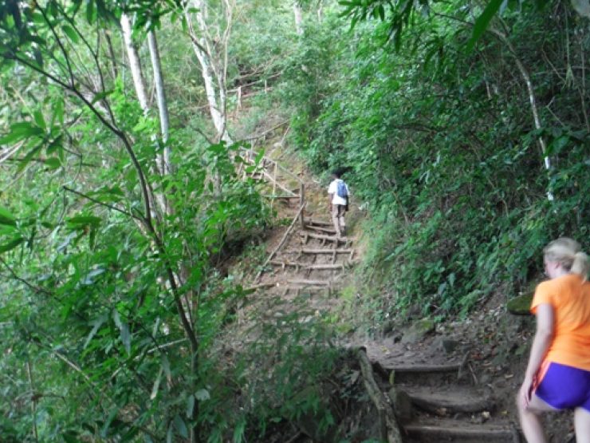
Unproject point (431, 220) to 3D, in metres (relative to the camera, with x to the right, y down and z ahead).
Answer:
(2.18, -0.01, 8.74)

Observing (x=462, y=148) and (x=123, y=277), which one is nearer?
(x=123, y=277)

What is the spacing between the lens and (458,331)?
721 cm

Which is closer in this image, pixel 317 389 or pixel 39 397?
pixel 39 397

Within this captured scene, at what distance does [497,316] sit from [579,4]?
4.63 m

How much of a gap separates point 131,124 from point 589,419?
4868mm

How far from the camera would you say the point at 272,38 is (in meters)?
16.8

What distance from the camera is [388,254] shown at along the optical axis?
33.1 ft

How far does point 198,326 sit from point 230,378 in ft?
1.64

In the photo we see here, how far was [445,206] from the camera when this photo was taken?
29.3ft

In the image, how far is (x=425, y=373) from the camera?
6.38 metres

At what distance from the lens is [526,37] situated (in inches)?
250

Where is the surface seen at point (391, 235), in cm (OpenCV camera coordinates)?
(178, 27, 1017)

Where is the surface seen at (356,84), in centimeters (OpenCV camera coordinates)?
(109, -242, 964)

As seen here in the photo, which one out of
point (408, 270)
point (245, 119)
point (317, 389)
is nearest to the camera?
point (317, 389)

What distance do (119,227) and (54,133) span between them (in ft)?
4.39

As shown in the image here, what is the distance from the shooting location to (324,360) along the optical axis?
4933 millimetres

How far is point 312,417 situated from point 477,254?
3812 mm

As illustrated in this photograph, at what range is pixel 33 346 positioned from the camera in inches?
161

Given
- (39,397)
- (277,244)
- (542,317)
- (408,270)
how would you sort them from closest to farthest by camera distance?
(542,317) → (39,397) → (408,270) → (277,244)

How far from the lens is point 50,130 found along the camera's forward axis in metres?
2.93

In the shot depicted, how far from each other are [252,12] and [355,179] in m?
9.95
